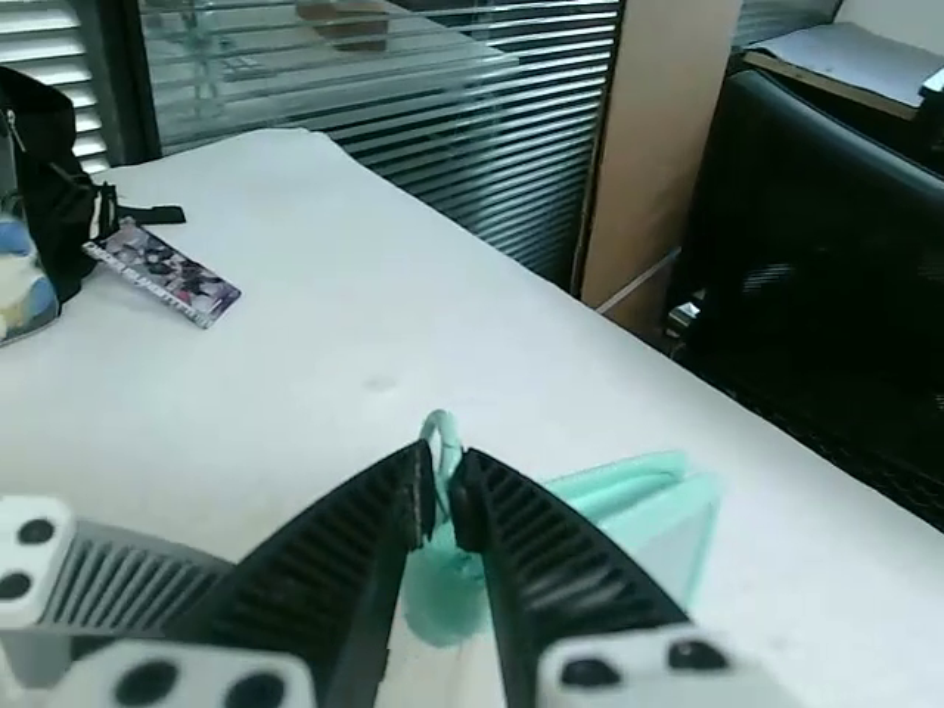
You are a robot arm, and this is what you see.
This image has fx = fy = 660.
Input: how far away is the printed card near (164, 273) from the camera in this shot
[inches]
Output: 20.4
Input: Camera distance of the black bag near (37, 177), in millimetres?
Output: 446
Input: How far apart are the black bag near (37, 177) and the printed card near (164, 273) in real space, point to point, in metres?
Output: 0.104
